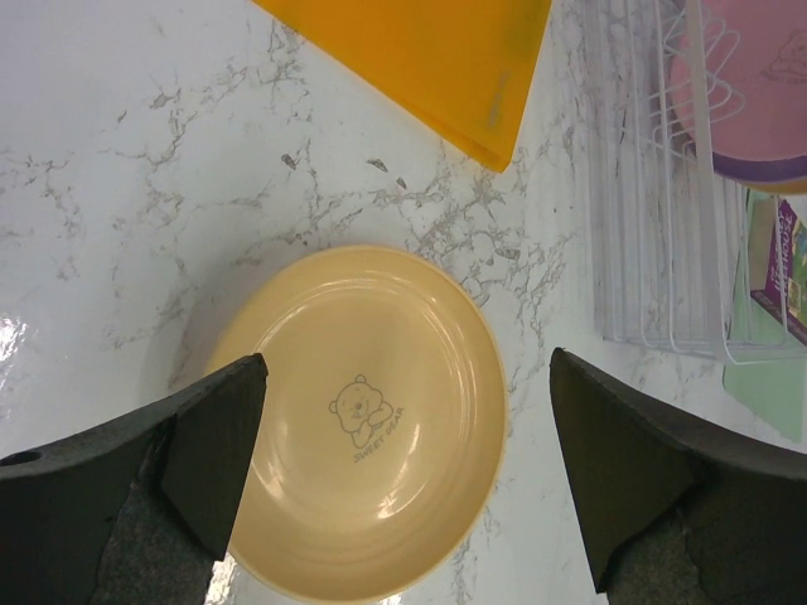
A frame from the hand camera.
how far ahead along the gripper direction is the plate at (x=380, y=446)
About 4.5 cm, forward only.
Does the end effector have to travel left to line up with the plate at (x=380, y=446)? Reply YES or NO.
YES
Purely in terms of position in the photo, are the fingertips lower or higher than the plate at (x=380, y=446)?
The fingertips are higher in the photo.
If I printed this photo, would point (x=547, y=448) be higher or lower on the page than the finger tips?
Point (x=547, y=448) is lower in the photo.
